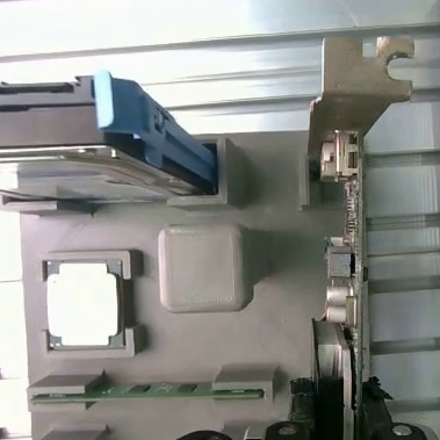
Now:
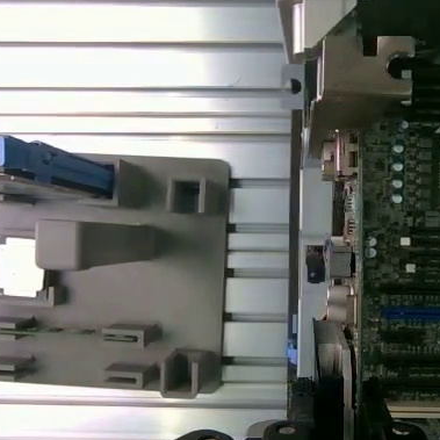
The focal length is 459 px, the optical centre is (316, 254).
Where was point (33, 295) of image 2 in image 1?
[104, 342]
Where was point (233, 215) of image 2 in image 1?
[374, 206]
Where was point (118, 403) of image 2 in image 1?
out of view
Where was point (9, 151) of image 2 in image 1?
[119, 100]
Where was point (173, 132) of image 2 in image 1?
[280, 97]
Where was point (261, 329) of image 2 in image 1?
[425, 361]
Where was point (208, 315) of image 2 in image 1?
hidden
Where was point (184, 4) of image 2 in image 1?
out of view
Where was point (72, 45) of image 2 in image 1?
out of view
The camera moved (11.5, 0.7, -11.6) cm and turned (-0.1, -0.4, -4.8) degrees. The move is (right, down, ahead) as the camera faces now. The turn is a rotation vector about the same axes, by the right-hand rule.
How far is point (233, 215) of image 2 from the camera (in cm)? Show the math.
Match in image 1: (374, 206)
Lens distortion: small
Corrected for the turn = (374, 206) rotated by (0.1, 0.4, 4.8) degrees = (381, 210)
Shift in x = 381 − 233 = 148 px
Pixels from centre = 381 − 316 = 65 px
Depth = (focal length × move right − pixels from centre × move ahead) ÷ shift = (459 × 11.5 − 65 × (-11.6)) ÷ 148 = (5278.5 − (-754)) ÷ 148 = 6032.5 ÷ 148 = 40.8 cm
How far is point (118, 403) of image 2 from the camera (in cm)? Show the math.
Match in image 1: out of view, so can't triangulate
Estimated depth ≈ 41.4 cm
